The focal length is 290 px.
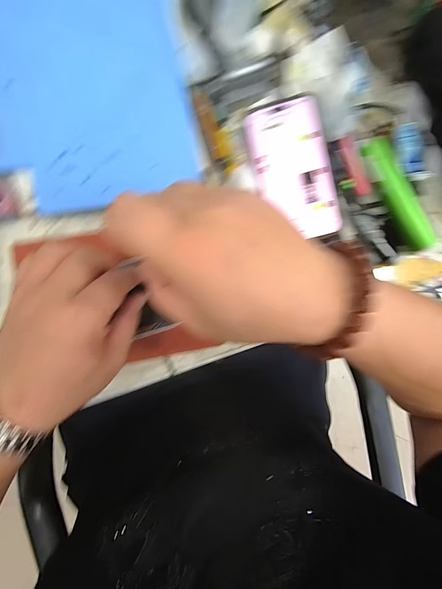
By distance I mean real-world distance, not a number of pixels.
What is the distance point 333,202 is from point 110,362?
28.5cm

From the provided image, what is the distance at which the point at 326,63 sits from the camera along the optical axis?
0.35m

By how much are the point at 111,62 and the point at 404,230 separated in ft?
1.28

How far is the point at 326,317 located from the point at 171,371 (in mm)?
204

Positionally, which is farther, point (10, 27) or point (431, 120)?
point (431, 120)

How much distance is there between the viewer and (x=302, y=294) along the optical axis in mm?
167

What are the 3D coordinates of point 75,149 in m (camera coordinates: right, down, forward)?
(-0.151, -0.151, 0.300)

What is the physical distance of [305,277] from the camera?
16.8 cm

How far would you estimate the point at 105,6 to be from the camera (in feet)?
1.05

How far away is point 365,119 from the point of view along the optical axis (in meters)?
0.38

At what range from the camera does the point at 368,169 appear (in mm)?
351

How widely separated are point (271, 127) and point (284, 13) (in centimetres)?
16.2

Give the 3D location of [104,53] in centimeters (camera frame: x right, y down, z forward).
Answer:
(-12.9, -26.7, 32.1)

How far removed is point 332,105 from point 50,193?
335 mm

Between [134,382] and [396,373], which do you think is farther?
[134,382]

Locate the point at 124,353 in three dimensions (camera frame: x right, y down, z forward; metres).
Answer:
(-0.081, 0.049, 0.243)

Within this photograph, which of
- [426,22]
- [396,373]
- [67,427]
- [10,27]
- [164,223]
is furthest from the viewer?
[67,427]

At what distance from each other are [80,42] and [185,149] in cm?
15.9

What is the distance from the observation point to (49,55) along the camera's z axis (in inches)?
11.90

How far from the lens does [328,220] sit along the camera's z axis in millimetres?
332

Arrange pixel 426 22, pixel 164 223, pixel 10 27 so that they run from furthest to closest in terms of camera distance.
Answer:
pixel 426 22
pixel 10 27
pixel 164 223

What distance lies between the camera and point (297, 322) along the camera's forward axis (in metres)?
0.17

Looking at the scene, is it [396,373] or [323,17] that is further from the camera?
[323,17]
